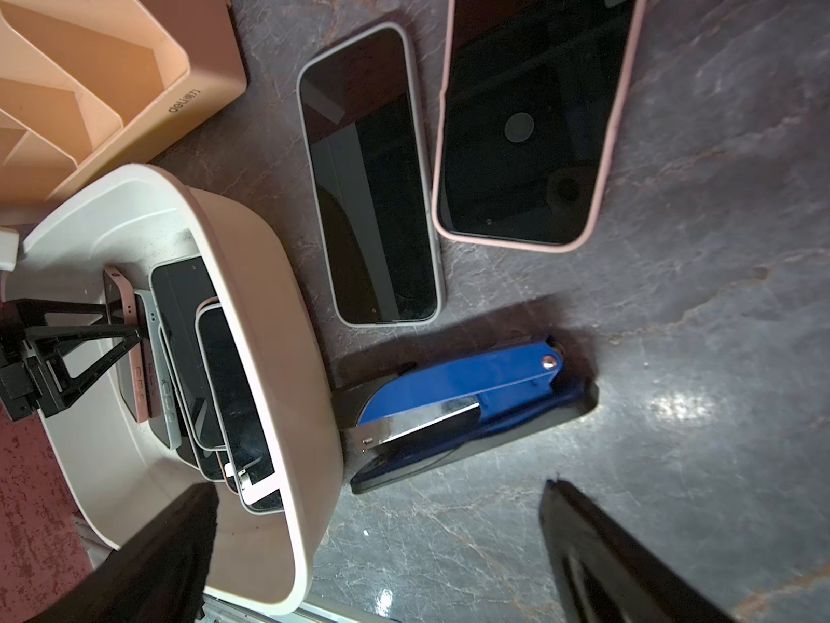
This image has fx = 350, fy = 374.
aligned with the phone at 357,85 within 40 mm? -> no
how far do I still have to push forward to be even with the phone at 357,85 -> 163 mm forward.
